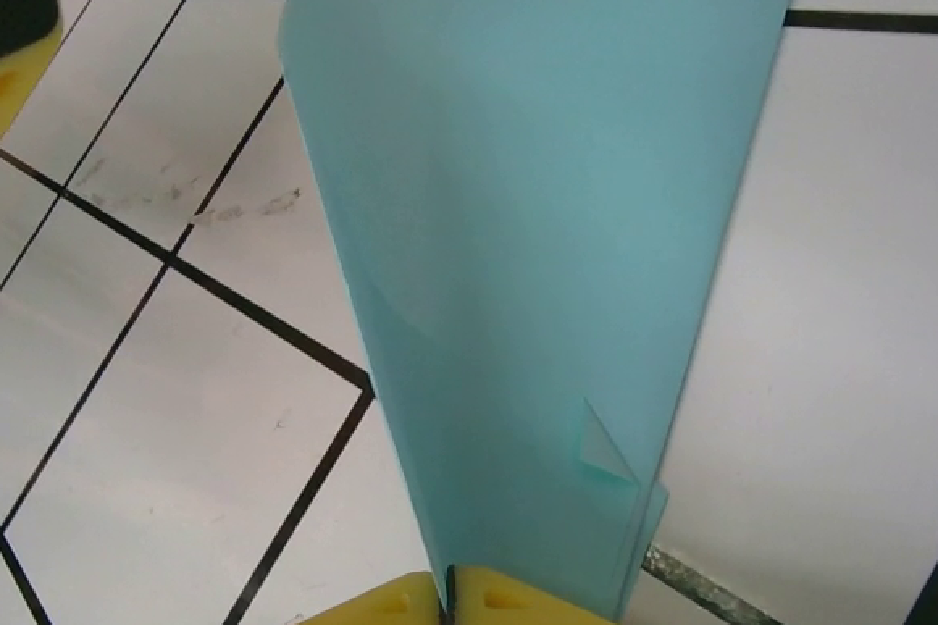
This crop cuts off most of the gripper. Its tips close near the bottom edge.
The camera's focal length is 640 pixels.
To be level with the turquoise paper at x=527, y=142, the gripper must still advance 0.079m.
For the arm to point straight at the turquoise paper at x=527, y=142, its up/down shift in the gripper's own frame is 0.055m up.
Taken left-right from the claw, the turquoise paper at x=527, y=142 is located 0.018m to the right.
